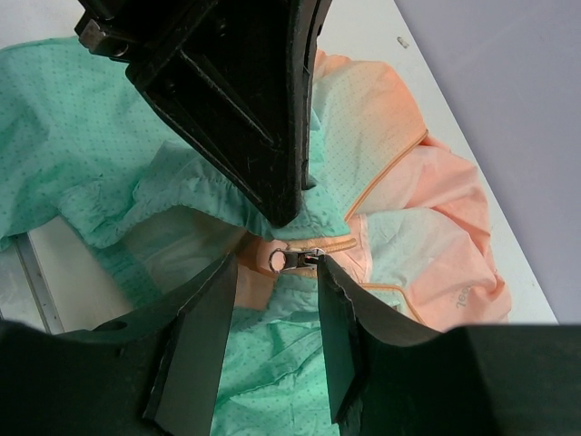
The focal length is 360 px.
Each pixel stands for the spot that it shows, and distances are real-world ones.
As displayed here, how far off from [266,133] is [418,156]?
36.7 centimetres

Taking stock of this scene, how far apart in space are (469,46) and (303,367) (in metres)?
0.640

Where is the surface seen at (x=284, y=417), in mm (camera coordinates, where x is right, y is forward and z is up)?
(-5, 275, -151)

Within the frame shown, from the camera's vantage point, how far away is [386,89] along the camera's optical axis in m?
0.445

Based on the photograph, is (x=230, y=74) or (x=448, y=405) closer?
(x=448, y=405)

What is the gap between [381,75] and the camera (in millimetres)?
442

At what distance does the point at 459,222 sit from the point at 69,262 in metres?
0.439

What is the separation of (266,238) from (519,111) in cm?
62.8

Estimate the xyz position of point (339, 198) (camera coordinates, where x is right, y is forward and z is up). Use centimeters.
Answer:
(5.1, 38.0, 2.7)

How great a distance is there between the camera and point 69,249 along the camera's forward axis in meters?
0.261

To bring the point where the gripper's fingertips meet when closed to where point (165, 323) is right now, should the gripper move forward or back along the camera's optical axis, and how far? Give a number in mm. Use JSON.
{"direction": "back", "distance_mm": 73}

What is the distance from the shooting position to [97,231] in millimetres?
228

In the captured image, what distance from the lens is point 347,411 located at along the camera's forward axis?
0.266ft

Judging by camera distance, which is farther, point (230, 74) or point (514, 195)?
point (514, 195)

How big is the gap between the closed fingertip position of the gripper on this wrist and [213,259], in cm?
17.7

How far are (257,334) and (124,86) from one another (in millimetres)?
253

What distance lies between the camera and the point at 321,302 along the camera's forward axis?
0.128 m

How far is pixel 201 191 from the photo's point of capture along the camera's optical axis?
0.182 m

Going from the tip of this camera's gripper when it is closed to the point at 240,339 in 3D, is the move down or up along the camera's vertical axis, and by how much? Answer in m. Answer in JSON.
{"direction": "down", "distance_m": 0.080}

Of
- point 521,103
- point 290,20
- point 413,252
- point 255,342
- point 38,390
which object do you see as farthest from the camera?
point 521,103

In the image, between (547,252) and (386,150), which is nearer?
(386,150)

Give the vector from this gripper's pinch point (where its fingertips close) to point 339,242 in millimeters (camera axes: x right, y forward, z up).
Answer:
(29, 16, 8)

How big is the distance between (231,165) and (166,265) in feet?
0.570

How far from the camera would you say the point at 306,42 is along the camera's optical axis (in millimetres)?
134

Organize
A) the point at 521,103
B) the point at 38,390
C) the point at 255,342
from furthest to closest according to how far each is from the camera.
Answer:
1. the point at 521,103
2. the point at 255,342
3. the point at 38,390

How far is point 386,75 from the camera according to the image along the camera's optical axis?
44.7 cm

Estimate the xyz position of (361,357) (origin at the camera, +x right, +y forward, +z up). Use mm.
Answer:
(13, 66, -25)
